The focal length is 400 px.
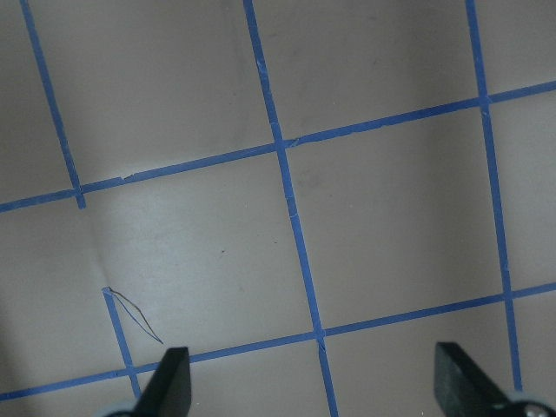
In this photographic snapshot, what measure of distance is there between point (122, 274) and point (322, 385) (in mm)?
291

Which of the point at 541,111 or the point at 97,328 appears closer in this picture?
the point at 541,111

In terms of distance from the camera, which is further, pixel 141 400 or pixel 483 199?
pixel 483 199

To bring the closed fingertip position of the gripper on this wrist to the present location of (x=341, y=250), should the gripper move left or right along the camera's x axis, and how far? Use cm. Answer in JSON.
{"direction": "right", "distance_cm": 6.4}

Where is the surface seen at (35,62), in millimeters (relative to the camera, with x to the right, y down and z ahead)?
(-278, -167, 457)

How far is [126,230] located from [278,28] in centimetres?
29.5

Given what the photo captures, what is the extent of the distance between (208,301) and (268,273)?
0.276 ft

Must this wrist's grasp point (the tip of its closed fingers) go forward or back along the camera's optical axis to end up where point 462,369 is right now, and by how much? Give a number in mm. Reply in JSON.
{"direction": "back", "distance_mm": 37}

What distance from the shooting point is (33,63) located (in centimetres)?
45.7

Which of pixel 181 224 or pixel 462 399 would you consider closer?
pixel 462 399

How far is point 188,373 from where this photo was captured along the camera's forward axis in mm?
144

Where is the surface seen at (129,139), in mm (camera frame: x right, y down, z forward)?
(-175, -81, 471)

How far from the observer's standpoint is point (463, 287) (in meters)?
0.498

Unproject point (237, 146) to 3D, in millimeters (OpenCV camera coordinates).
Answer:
(-49, -73, 471)

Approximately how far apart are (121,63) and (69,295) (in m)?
0.289

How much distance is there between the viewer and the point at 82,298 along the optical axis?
50.4 cm

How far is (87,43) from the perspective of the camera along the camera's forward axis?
45.3 centimetres

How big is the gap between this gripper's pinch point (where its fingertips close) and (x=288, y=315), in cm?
35.4

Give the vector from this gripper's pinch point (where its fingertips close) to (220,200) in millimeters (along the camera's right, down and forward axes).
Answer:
(-83, -68, 322)

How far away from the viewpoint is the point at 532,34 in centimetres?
44.8

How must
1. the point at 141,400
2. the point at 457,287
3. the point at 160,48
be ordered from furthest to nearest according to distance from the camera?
the point at 457,287, the point at 160,48, the point at 141,400

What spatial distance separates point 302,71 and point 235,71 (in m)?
0.076

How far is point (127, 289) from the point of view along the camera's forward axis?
502 millimetres

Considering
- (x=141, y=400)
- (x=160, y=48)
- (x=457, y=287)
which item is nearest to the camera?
(x=141, y=400)

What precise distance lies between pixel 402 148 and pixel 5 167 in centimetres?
46.9

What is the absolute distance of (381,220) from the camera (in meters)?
0.485

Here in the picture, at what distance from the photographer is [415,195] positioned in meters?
0.480
